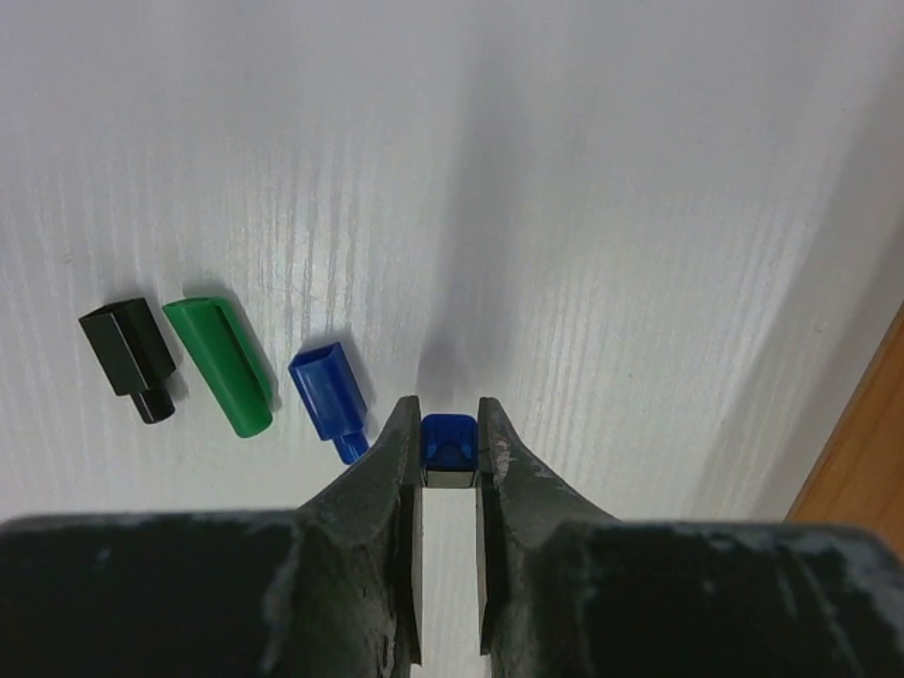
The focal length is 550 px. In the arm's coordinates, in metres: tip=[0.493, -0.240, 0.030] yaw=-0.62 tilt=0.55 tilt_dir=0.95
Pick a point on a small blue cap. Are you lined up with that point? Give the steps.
Small blue cap: pixel (448, 447)
Going straight down, the gripper lands at: (451, 409)
Error right in the picture ≈ -0.001 m
Error up in the picture ≈ 0.004 m
Picture right, in the arm's axes = (cos(yaw), sin(yaw)) = (cos(-0.62), sin(-0.62)) = (0.814, -0.581)
Picture up, in the arm's axes = (-sin(yaw), cos(yaw)) = (0.581, 0.814)
Move = error right × picture right + error up × picture up = -0.001 × (0.814, -0.581) + 0.004 × (0.581, 0.814) = (0.002, 0.004) m
New position = tip + move = (0.493, -0.240) + (0.002, 0.004) = (0.495, -0.236) m
Distance to move = √(0.002² + 0.004²) = 0.004 m
Lined up (within 0.02 m)? 0.004 < 0.02, so yes
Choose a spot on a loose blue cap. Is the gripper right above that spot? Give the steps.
Loose blue cap: pixel (328, 394)
Going straight down, the gripper lands at: (451, 409)
Error right in the picture ≈ -0.034 m
Error up in the picture ≈ 0.004 m
Picture right, in the arm's axes = (cos(yaw), sin(yaw)) = (cos(-0.62), sin(-0.62)) = (0.814, -0.581)
Picture up, in the arm's axes = (-sin(yaw), cos(yaw)) = (0.581, 0.814)
Move = error right × picture right + error up × picture up = -0.034 × (0.814, -0.581) + 0.004 × (0.581, 0.814) = (-0.025, 0.023) m
New position = tip + move = (0.493, -0.240) + (-0.025, 0.023) = (0.468, -0.217) m
Distance to move = √((-0.025)² + 0.023²) = 0.034 m
Lined up (within 0.02 m)? 0.034 ≥ 0.02, so no
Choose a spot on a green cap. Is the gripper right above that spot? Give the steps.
Green cap: pixel (219, 365)
Going straight down, the gripper lands at: (451, 409)
Error right in the picture ≈ -0.062 m
Error up in the picture ≈ 0.013 m
Picture right, in the arm's axes = (cos(yaw), sin(yaw)) = (cos(-0.62), sin(-0.62)) = (0.814, -0.581)
Picture up, in the arm's axes = (-sin(yaw), cos(yaw)) = (0.581, 0.814)
Move = error right × picture right + error up × picture up = -0.062 × (0.814, -0.581) + 0.013 × (0.581, 0.814) = (-0.043, 0.047) m
New position = tip + move = (0.493, -0.240) + (-0.043, 0.047) = (0.450, -0.193) m
Distance to move = √((-0.043)² + 0.047²) = 0.064 m
Lined up (within 0.02 m)? 0.064 ≥ 0.02, so no
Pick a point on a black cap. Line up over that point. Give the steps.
Black cap: pixel (125, 355)
Going straight down, the gripper lands at: (451, 409)
Error right in the picture ≈ -0.085 m
Error up in the picture ≈ 0.016 m
Picture right, in the arm's axes = (cos(yaw), sin(yaw)) = (cos(-0.62), sin(-0.62)) = (0.814, -0.581)
Picture up, in the arm's axes = (-sin(yaw), cos(yaw)) = (0.581, 0.814)
Move = error right × picture right + error up × picture up = -0.085 × (0.814, -0.581) + 0.016 × (0.581, 0.814) = (-0.060, 0.062) m
New position = tip + move = (0.493, -0.240) + (-0.060, 0.062) = (0.433, -0.178) m
Distance to move = √((-0.060)² + 0.062²) = 0.086 m
Lined up already (within 0.02 m)? 0.086 ≥ 0.02, so no
